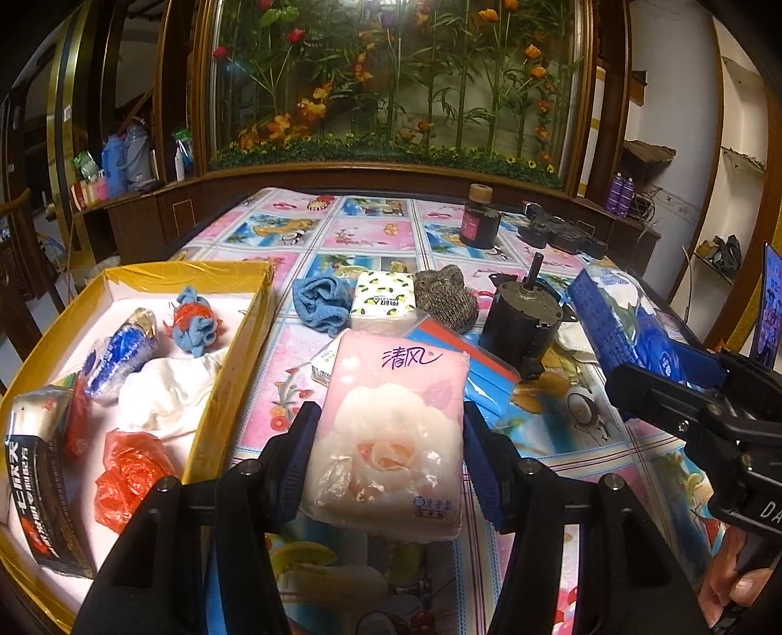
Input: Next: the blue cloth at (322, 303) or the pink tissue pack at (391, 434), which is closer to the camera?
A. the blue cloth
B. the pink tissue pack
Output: B
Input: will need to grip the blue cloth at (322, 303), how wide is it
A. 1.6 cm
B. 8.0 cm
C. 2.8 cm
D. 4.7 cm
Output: D
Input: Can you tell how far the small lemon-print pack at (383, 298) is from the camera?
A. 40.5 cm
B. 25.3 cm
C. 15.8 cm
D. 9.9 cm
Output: B
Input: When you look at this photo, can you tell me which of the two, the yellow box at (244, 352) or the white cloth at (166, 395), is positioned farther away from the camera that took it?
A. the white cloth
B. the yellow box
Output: B
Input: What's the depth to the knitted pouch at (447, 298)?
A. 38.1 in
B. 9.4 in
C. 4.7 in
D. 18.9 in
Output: B
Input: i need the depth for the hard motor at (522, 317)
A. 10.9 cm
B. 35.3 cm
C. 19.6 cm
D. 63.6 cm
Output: C
